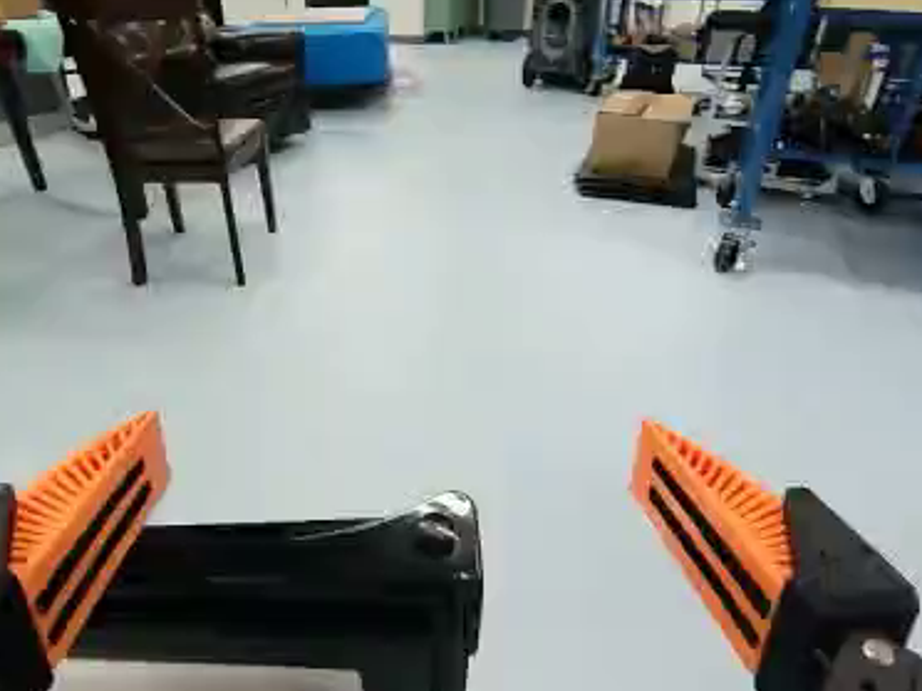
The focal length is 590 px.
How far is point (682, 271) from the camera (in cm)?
206.5
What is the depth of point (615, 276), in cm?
205.2
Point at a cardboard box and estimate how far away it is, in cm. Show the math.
Position in the image: (640, 125)
Edges: (595, 129), (679, 140)
Size in pixels = sqrt((679 - 595)**2 + (140 - 129)**2) = 85 px
True size ~ 37.2 cm
Distance = focal length * true size / size in pixels = 590 * 37.2 / 85 = 258.2 cm
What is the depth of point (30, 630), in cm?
11.4
